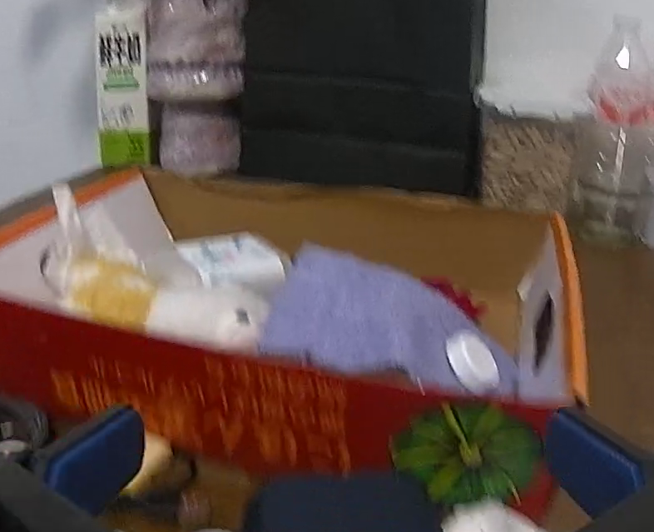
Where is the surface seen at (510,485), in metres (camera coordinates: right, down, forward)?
(0.072, 0.087, 0.226)

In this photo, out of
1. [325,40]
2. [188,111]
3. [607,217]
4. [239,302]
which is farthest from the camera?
[188,111]

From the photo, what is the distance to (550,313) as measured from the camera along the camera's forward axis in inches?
12.70

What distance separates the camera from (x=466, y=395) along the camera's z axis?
0.216 metres

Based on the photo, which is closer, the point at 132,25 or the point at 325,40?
the point at 325,40

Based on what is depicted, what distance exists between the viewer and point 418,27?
577mm

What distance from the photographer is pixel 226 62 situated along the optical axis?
67.5 cm

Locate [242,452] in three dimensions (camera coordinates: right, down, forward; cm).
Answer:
(-3.7, 8.2, 26.2)

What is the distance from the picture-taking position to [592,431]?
11.0cm

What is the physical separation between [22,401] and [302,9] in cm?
48.9

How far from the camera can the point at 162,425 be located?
0.890 ft

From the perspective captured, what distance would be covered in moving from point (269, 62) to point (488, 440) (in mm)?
531

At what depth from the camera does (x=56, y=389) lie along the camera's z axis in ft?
0.938

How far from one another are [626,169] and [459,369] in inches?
15.23

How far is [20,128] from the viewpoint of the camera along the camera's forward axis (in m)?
0.954

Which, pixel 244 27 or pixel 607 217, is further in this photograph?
pixel 244 27

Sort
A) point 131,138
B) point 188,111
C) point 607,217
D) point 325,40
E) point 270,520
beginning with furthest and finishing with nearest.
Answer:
point 131,138
point 188,111
point 325,40
point 607,217
point 270,520

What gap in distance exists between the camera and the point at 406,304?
0.312m

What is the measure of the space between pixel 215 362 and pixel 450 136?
1.417ft

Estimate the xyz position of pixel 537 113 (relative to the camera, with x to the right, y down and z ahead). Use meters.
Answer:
(0.204, -0.149, 0.568)

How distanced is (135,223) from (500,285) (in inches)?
11.01

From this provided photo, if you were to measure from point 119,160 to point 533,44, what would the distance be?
53.5 cm

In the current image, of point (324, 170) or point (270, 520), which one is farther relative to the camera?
point (324, 170)
